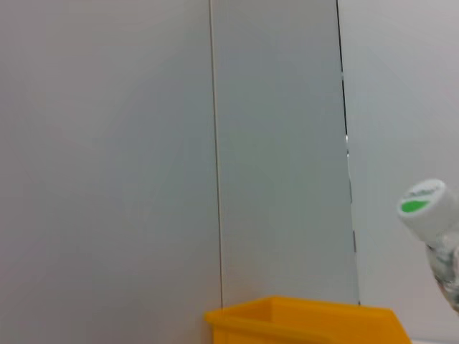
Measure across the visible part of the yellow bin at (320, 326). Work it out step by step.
Actual size ≈ 23.4 cm
Opposite edges: (206, 320), (397, 320)
Apparent size = 397 − 206 = 191 px
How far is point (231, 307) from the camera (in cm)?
59.5
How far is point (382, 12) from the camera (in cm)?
90.3
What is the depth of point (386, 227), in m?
0.893
